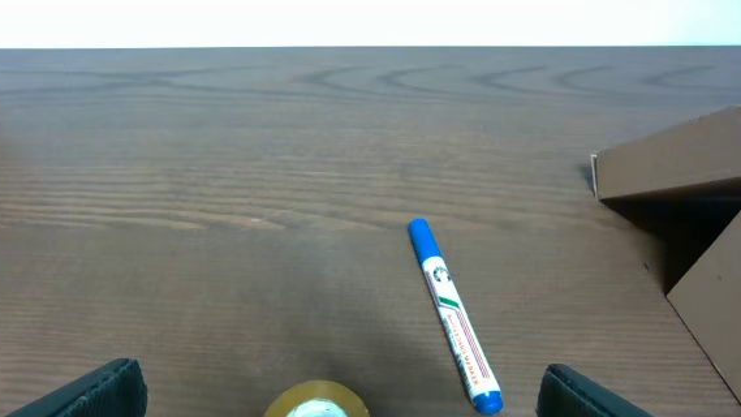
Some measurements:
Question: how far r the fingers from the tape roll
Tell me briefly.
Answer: Roughly 5 inches.

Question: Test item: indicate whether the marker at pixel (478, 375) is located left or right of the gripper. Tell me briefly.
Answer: Right!

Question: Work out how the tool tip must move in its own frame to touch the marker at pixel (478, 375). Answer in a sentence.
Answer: The gripper should go 3 inches right, 4 inches down and 4 inches forward.

